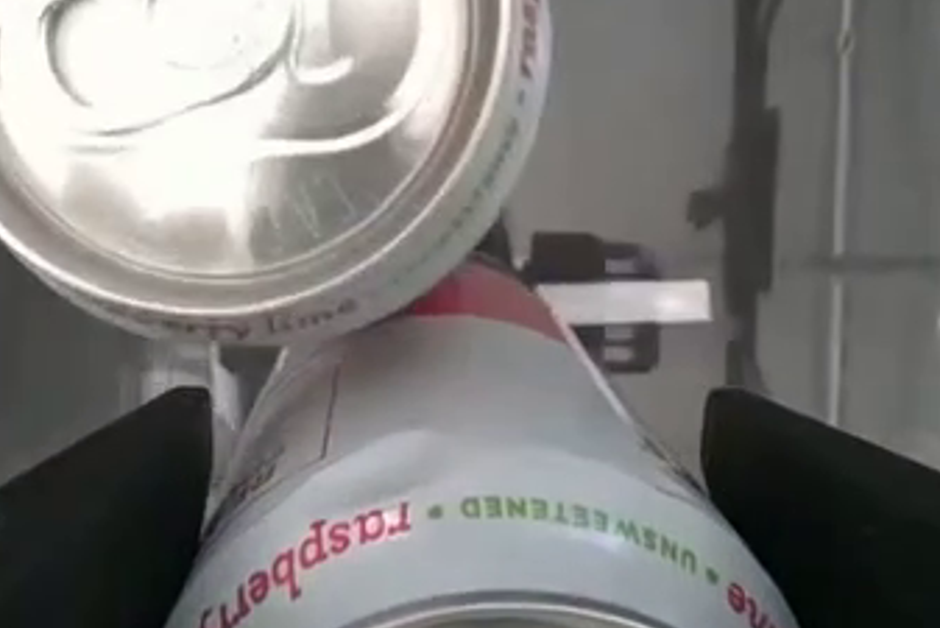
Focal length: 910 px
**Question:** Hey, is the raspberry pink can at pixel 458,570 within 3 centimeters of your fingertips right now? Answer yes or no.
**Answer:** no

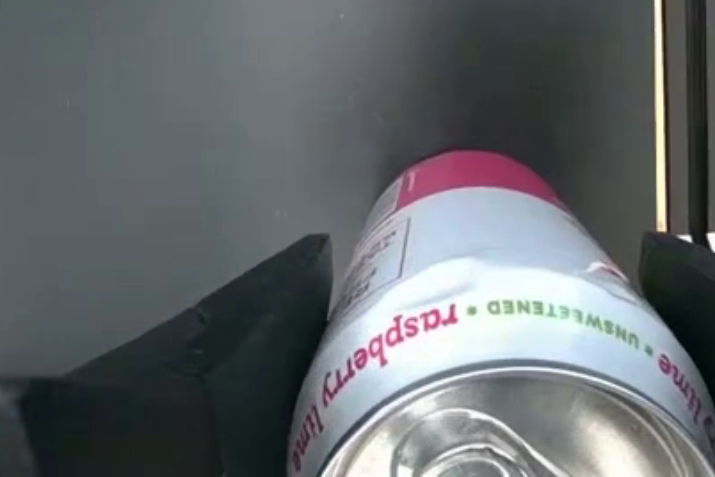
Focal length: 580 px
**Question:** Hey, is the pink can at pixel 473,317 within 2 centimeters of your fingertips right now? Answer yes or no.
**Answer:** no

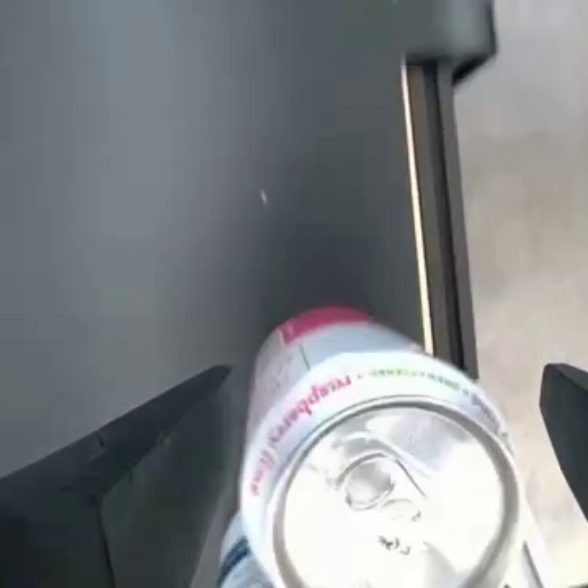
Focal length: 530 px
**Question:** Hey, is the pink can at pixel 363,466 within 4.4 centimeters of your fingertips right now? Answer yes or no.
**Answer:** yes

